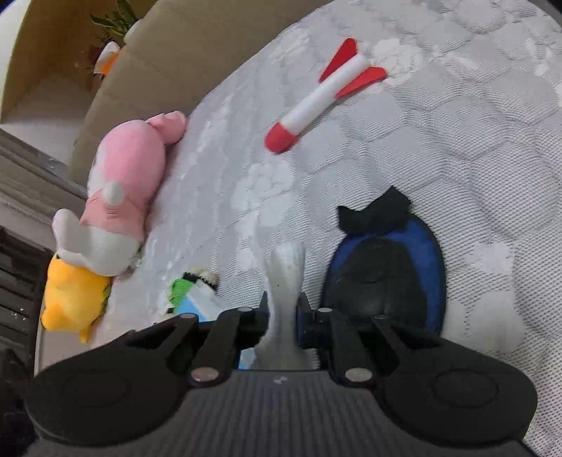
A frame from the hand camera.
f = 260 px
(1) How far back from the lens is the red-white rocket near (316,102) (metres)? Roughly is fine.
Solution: 0.28 metres.
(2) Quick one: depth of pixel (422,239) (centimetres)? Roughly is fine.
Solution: Roughly 16 centimetres from the viewpoint.
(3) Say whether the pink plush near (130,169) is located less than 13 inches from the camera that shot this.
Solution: No
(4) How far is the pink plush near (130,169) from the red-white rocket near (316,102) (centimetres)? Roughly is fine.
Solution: Best guess: 45 centimetres.
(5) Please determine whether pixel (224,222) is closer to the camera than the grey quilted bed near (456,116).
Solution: No
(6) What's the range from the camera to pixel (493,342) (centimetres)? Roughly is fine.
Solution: Approximately 11 centimetres.
